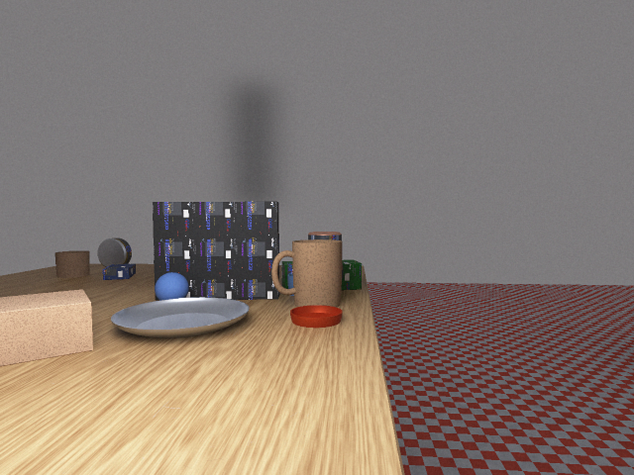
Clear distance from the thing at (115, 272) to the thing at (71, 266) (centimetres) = 5.2
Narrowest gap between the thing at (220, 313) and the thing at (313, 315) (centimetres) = 5.7
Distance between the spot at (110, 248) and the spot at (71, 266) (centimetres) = 14.6
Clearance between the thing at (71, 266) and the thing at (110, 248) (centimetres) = 7.7
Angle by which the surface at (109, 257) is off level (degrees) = 90
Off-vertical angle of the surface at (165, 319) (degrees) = 88
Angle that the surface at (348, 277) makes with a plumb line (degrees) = 0
